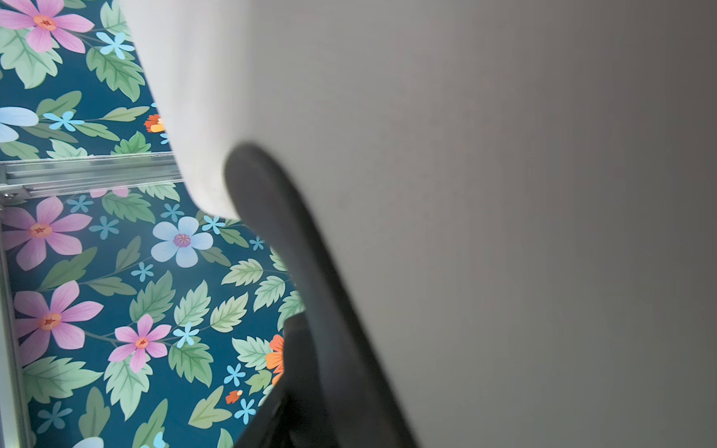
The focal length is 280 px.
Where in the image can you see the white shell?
(511,196)

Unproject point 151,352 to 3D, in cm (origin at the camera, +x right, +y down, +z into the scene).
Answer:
(-29.9, 17.4, 41.0)

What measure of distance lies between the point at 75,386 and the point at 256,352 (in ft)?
0.71

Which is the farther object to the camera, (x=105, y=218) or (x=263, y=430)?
(x=105, y=218)

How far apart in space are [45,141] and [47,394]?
0.994ft

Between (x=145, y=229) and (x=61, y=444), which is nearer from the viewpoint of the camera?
(x=61, y=444)

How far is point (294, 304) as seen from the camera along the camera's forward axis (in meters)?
0.54

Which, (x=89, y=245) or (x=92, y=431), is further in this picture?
(x=89, y=245)

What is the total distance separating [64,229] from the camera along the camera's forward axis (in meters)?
0.42

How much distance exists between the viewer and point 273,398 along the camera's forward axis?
85mm

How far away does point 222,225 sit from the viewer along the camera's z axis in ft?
1.75

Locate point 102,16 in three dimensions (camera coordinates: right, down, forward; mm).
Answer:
(-271, -206, 299)

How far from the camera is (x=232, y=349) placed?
0.46 metres

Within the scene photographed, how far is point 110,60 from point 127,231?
0.24 meters

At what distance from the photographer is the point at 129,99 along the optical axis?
0.39 metres

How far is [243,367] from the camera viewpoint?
0.46 meters

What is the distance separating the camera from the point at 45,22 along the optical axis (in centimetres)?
28.4

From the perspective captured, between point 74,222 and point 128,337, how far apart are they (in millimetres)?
182
